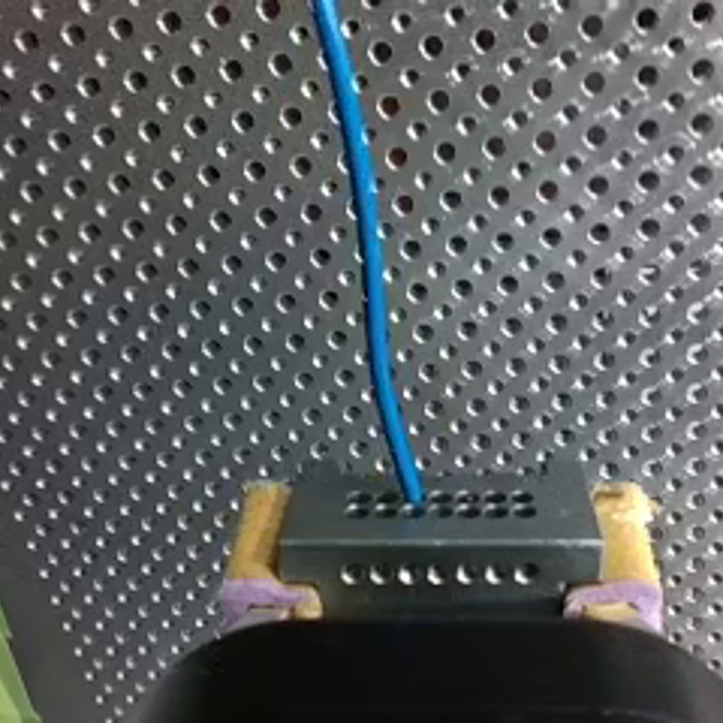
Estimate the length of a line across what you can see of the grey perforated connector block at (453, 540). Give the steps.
Actual span ≈ 3.9 cm
Edge pixels: (281, 540), (600, 540)
Span in pixels = 600 - 281 = 319 px
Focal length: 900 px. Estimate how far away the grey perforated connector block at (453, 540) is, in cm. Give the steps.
Distance = focal length × actual span / span in pixels = 900 × 3.9 / 319 = 11.0 cm
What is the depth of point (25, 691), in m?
0.556
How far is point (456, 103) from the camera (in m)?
0.357
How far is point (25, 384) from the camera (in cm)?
44.2
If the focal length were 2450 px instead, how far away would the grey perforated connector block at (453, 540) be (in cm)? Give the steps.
Distance = focal length × actual span / span in pixels = 2450 × 3.9 / 319 = 30.0 cm
